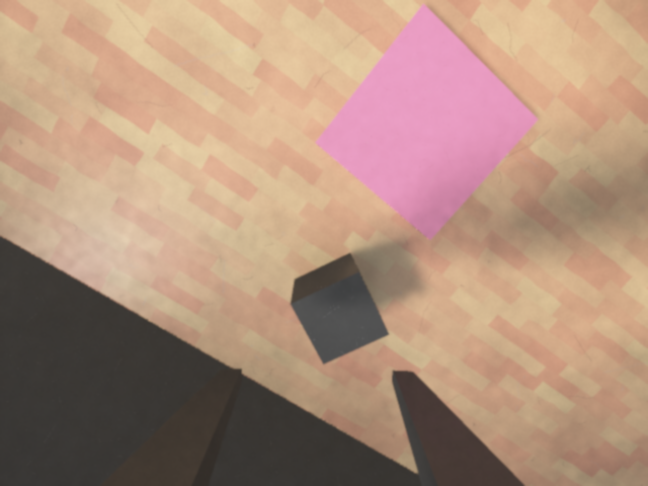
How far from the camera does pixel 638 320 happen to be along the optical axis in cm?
24.0

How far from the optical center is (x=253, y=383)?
0.72 m

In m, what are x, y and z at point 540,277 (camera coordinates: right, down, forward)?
(0.150, 0.024, 0.229)

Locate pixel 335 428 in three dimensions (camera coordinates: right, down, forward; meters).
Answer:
(0.027, 0.426, 0.759)

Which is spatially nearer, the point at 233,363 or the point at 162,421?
the point at 233,363

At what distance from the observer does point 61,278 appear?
2.101ft

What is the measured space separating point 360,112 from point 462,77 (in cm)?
6.3

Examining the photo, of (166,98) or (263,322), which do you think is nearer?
(166,98)

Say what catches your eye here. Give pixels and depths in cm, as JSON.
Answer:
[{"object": "block", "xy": [336, 309], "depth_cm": 18.4}, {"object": "tile", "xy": [426, 125], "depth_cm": 20.0}]

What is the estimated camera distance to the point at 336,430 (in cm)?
75.5

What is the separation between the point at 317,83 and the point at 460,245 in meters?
0.14

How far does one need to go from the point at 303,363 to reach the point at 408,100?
0.617ft

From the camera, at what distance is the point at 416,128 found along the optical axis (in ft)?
0.66

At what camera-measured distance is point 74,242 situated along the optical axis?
21.3cm

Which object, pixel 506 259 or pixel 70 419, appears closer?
pixel 506 259

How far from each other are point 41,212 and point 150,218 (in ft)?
0.22

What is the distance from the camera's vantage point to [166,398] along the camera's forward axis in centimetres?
55.6

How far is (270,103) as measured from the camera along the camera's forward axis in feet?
0.65
